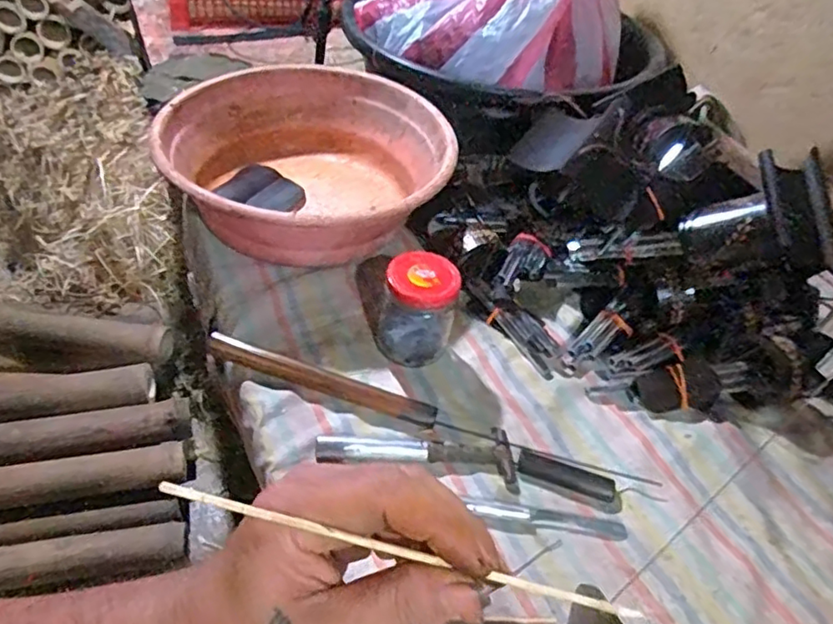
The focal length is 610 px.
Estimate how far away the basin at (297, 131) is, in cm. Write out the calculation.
Opposite edges: (150, 150), (458, 150)
Actual span ≈ 35.1 cm
Apparent span = 458 - 150 = 308 px
Distance from the camera = focal length * actual span / apparent span = 610 * 35.1 / 308 = 69.5 cm
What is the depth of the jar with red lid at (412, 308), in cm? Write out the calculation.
Opposite edges: (428, 251), (407, 366)
Actual span ≈ 10.7 cm
Apparent span = sqrt((428 - 407)^2 + (366 - 251)^2) = 117 px
Distance from the camera = focal length * actual span / apparent span = 610 * 10.7 / 117 = 55.8 cm
